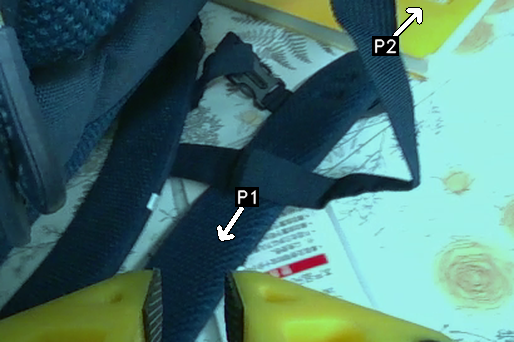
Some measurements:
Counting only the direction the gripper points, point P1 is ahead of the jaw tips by 14.7 centimetres.
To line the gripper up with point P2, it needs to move 15.8 centimetres right.
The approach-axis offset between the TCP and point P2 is 26.4 centimetres.
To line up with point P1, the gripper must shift right.
